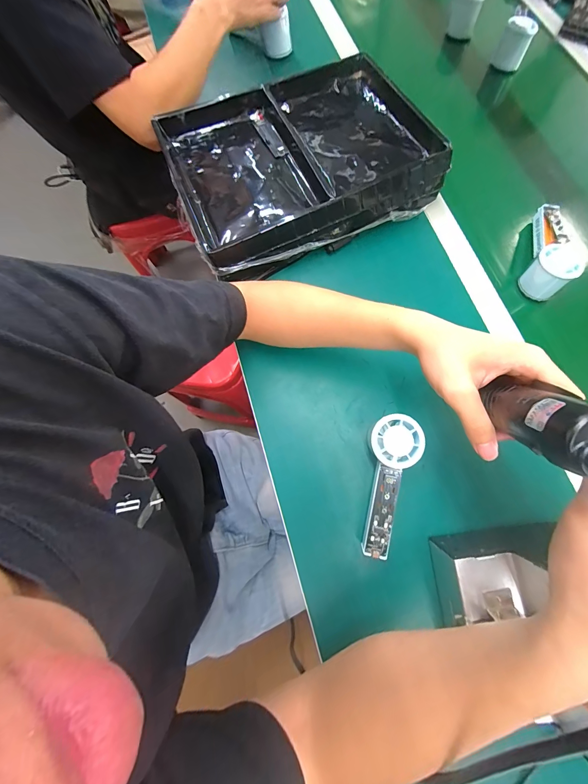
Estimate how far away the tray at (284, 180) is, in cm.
46.7
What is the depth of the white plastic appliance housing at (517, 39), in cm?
57.7
